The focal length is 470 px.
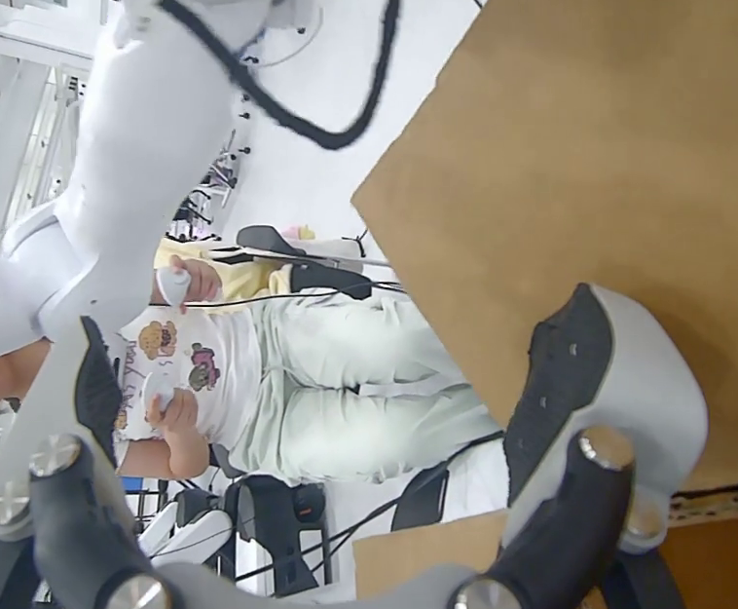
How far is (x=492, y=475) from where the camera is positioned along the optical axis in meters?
0.733

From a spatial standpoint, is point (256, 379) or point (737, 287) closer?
point (737, 287)

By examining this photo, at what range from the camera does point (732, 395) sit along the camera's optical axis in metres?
0.108

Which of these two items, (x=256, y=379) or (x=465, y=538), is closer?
(x=465, y=538)

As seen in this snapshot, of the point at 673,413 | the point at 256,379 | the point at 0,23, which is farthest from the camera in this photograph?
the point at 0,23

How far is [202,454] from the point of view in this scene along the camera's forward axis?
859mm

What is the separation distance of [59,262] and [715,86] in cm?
39.6

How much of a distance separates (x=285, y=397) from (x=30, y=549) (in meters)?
0.814

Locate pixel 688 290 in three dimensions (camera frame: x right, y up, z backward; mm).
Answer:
(77, 3, -113)

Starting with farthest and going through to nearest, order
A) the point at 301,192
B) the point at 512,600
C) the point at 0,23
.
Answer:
1. the point at 0,23
2. the point at 301,192
3. the point at 512,600

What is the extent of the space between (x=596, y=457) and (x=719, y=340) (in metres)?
0.059

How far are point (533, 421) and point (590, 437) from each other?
1.7 centimetres

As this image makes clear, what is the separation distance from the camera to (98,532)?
6.6 centimetres

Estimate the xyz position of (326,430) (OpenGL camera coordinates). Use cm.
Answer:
(-8.2, -22.6, -83.9)

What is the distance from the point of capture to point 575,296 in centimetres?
10.1

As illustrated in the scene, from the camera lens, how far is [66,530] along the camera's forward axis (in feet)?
0.212

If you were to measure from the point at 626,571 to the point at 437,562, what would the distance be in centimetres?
11.8

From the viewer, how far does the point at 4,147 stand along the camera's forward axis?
405.7 centimetres

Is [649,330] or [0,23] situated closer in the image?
[649,330]

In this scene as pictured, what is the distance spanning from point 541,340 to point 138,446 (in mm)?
856

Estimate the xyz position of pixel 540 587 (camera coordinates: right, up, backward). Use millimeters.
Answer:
(23, -38, -63)

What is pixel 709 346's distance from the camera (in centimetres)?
11.1

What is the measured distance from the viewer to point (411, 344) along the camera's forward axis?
0.737 m
